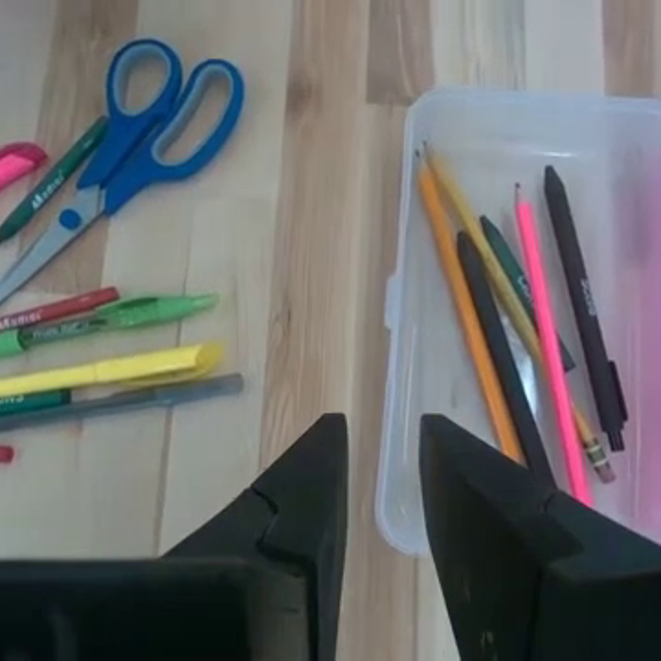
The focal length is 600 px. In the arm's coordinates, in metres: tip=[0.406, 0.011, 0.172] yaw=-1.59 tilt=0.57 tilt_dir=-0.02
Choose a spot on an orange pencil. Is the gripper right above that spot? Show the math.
Orange pencil: pixel (441, 232)
Where the gripper would land: (347, 453)
Offset right in the picture ~ 0.047 m
Offset up in the picture ~ 0.110 m
Picture right, in the arm's axes = (cos(yaw), sin(yaw)) = (cos(-1.59), sin(-1.59)) = (-0.019, -1.000)
Picture up, in the arm's axes = (-sin(yaw), cos(yaw)) = (1.000, -0.019)
Move = offset right * picture right + offset up * picture up = 0.047 * (-0.019, -1.000) + 0.110 * (1.000, -0.019) = (0.109, -0.049) m
New position = tip + move = (0.406, 0.011) + (0.109, -0.049) = (0.515, -0.038) m
Distance to move = sqrt(0.109**2 + (-0.049)**2) = 0.120 m
Lined up (within 0.02 m)? 0.120 >= 0.02, so no
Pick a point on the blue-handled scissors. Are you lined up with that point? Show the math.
Blue-handled scissors: pixel (127, 166)
Where the gripper would land: (347, 453)
Offset right in the picture ~ -0.115 m
Offset up in the picture ~ 0.146 m
Picture right, in the arm's axes = (cos(yaw), sin(yaw)) = (cos(-1.59), sin(-1.59)) = (-0.019, -1.000)
Picture up, in the arm's axes = (-sin(yaw), cos(yaw)) = (1.000, -0.019)
Move = offset right * picture right + offset up * picture up = -0.115 * (-0.019, -1.000) + 0.146 * (1.000, -0.019) = (0.148, 0.112) m
New position = tip + move = (0.406, 0.011) + (0.148, 0.112) = (0.554, 0.123) m
Distance to move = sqrt(0.148**2 + 0.112**2) = 0.186 m
Lined up (within 0.02 m)? 0.186 >= 0.02, so no
